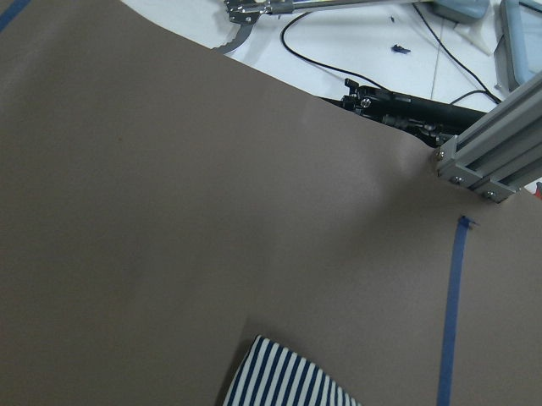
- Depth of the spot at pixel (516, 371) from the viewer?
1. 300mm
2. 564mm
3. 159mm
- 1.
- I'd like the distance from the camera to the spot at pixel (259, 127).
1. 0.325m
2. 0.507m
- 1.
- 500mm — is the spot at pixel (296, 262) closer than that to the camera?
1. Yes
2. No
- 1.
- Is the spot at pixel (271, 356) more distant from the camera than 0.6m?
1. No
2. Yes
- 1.
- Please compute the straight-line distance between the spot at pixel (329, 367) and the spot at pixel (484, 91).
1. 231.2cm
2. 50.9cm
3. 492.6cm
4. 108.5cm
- 2.
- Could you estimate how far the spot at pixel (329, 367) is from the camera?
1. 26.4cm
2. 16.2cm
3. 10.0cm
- 1.
